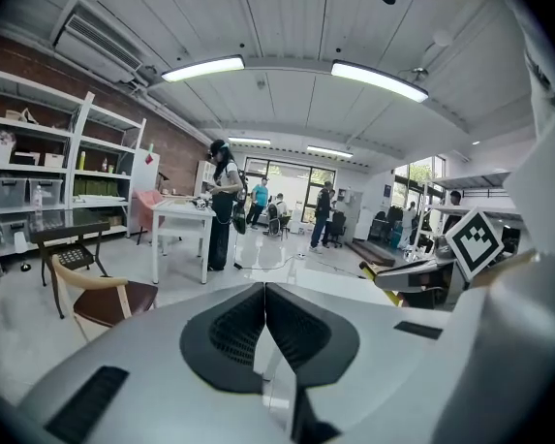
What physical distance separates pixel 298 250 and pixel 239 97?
3.501 metres

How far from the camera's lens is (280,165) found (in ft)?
16.334

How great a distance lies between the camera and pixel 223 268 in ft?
5.853

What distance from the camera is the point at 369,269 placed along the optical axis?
0.238 meters

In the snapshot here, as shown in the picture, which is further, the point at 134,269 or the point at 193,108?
the point at 193,108

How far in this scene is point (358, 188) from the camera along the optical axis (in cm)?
473.5

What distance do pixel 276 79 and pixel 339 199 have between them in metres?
3.965

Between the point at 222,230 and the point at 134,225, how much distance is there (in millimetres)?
1804

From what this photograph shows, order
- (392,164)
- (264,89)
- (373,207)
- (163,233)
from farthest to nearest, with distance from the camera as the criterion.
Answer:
(373,207), (392,164), (264,89), (163,233)

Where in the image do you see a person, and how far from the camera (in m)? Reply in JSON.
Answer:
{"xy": [221, 205], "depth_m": 1.574}

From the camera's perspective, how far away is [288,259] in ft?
8.916

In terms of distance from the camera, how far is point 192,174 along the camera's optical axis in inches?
152.38

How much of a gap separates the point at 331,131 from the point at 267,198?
106.79 inches

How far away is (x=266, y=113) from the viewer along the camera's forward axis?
276.0 centimetres

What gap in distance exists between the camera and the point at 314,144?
397.9cm

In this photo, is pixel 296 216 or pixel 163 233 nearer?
pixel 163 233

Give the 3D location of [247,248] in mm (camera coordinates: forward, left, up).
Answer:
(2840, 590, -533)

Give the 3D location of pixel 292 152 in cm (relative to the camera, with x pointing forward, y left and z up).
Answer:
(483.8, -57.5, 244.0)
